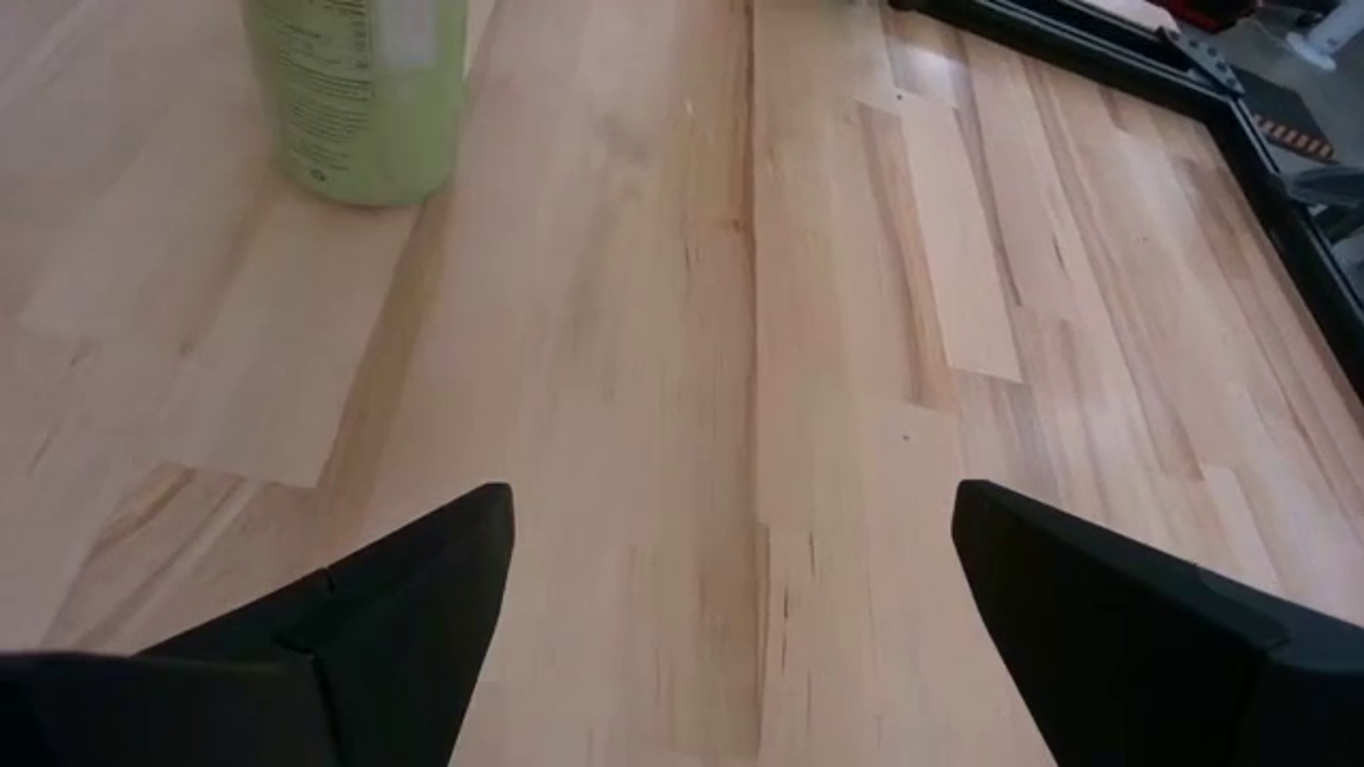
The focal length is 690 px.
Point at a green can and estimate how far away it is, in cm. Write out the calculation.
Position in the image: (356, 56)
Edge pixels: (265, 103), (459, 103)
Apparent size = 459 − 265 = 194 px
Actual size ≈ 6.1 cm
Depth = focal length × actual size ÷ apparent size = 690 × 6.1 ÷ 194 = 21.7 cm
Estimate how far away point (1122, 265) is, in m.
0.398
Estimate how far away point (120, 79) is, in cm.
24.8
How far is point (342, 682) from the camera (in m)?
0.063
